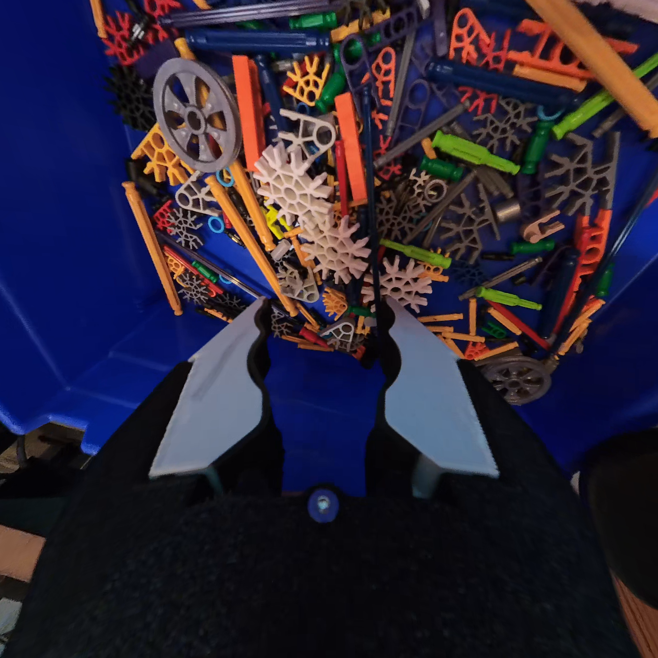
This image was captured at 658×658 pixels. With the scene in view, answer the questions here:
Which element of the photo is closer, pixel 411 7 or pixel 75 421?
pixel 411 7

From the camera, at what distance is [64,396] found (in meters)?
0.144

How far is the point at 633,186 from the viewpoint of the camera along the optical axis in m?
0.114

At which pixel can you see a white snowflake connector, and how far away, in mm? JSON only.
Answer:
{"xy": [402, 284], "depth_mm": 149}

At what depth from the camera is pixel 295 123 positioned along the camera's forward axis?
11.9cm

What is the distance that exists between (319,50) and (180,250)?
0.125 meters

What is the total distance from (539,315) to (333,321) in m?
0.118

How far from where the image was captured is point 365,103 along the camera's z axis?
0.350 feet

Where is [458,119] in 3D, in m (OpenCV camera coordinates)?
(0.052, -0.084, 0.111)

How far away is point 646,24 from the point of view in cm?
8.9

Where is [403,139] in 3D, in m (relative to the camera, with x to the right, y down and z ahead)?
(0.032, -0.081, 0.118)

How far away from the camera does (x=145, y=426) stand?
7.0 centimetres

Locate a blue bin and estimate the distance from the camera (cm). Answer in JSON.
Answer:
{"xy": [71, 249], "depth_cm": 12.9}

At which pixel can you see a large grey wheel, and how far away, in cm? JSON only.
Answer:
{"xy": [195, 113], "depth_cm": 11.8}

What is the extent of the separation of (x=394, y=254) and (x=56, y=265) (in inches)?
6.33

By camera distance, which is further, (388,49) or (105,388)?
(105,388)

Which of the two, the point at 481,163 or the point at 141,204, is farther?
the point at 141,204

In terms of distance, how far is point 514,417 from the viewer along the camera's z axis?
0.072 metres

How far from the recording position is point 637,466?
120 millimetres

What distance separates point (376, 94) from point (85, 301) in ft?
0.551

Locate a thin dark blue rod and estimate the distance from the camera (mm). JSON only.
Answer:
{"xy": [372, 231], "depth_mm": 130}
